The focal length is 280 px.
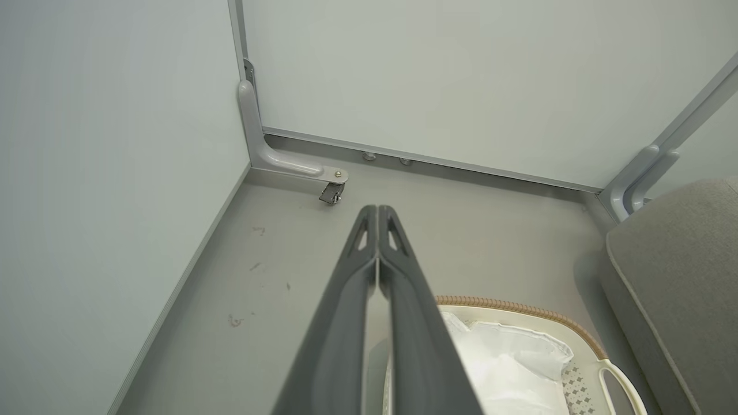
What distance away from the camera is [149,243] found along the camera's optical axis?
31.8 centimetres

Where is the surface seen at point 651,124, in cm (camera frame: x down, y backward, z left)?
(-16.7, -60.9, -64.1)

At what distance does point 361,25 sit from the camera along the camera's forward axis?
1.657 feet

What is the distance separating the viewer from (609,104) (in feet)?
1.917

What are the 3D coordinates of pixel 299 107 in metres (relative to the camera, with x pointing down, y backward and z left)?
(-0.205, -0.632, 0.157)

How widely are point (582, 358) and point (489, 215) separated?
38.5cm

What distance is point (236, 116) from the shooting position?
0.480 meters

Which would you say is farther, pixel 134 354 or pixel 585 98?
pixel 585 98

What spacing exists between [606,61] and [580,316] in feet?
1.670

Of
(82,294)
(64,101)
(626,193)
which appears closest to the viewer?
(64,101)

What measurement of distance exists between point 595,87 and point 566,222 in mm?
356

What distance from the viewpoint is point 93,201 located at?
0.232 m

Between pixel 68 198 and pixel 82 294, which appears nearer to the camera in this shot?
pixel 68 198

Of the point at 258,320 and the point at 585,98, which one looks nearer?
the point at 258,320

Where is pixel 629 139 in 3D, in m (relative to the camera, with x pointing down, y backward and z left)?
(-0.139, -0.638, -0.613)

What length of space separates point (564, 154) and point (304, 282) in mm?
676

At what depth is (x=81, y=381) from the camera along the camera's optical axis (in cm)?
24.3

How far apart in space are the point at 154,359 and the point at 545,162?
0.884 m

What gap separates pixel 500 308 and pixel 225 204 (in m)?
0.478

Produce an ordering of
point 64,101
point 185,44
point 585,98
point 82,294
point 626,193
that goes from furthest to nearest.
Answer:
point 626,193, point 585,98, point 185,44, point 82,294, point 64,101

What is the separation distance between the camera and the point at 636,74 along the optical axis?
53.5 cm

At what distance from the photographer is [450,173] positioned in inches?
31.91

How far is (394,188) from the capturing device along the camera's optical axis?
2.392ft
